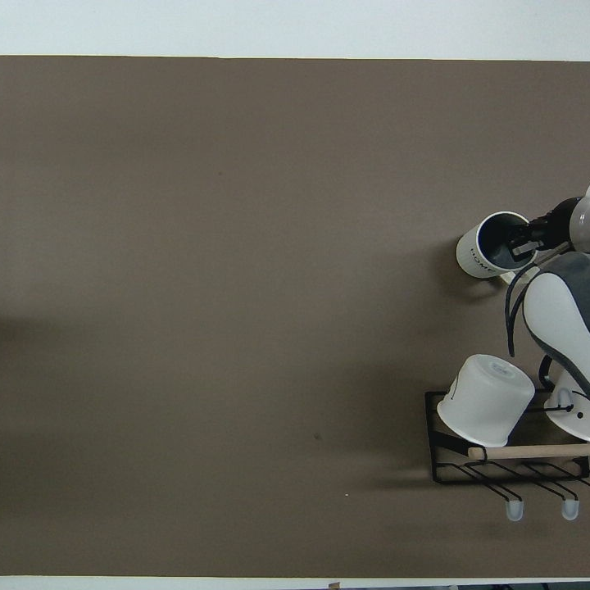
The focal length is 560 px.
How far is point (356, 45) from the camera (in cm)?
90.4
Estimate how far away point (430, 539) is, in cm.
81.5
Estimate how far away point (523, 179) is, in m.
0.878
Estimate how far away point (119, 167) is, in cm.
88.0
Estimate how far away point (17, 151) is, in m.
0.882
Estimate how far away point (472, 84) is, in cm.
88.9
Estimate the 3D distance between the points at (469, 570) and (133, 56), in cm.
93.0
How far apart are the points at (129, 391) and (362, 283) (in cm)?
38.8
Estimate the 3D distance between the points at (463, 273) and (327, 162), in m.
0.267
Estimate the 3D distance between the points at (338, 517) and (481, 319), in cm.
36.5
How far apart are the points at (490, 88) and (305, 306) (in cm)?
45.6
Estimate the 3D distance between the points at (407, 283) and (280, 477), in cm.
34.8
